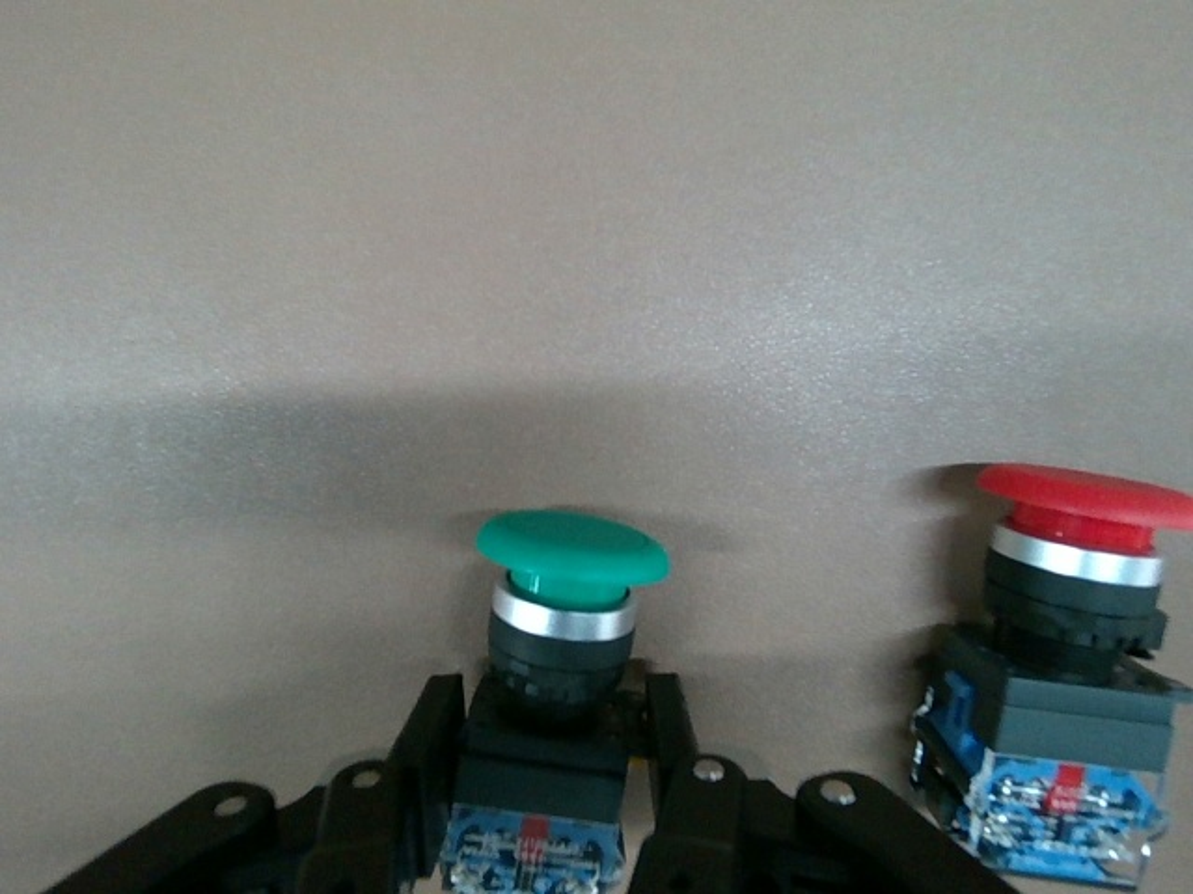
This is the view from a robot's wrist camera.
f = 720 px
Prompt: If paper is unrolled rightward across the image from beyond both, which of the green-capped button at (573, 559) or the red-capped button at (1087, 511) vanishes under it first?
A) the green-capped button
B) the red-capped button
Response: A

Prompt: If a vertical line is drawn on the image halfway between the green-capped button at (573, 559) and the red-capped button at (1087, 511), is the red-capped button at (1087, 511) to its right or left?
A) right
B) left
Response: A

